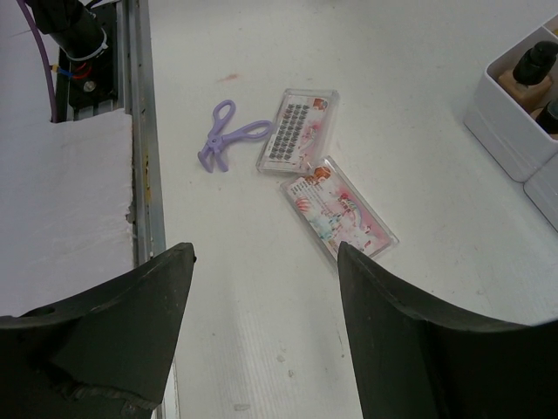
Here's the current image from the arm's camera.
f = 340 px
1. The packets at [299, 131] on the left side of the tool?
no
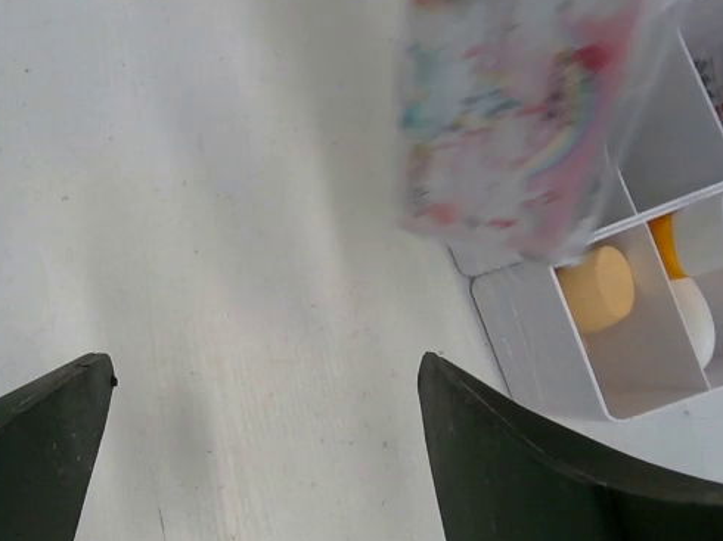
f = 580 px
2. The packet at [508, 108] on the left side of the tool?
no
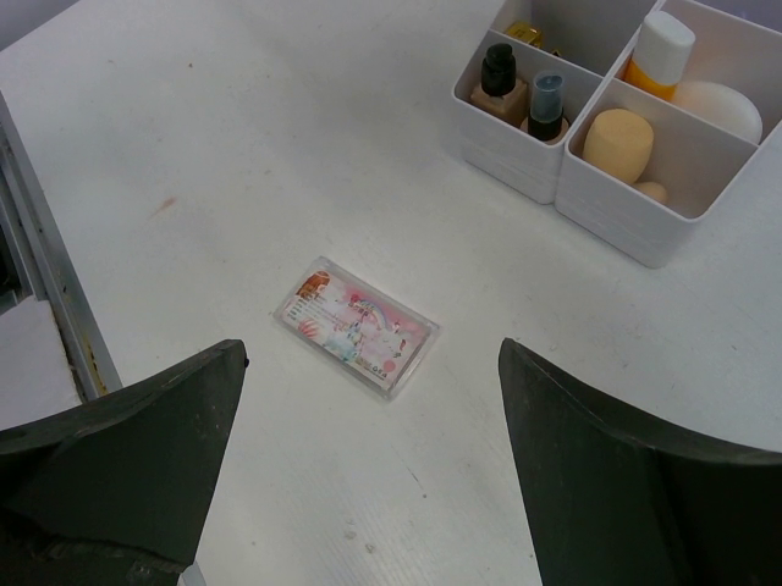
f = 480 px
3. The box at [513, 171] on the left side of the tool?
no
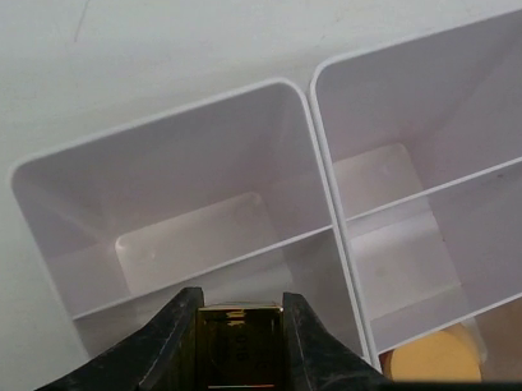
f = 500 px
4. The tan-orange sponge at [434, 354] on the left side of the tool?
no
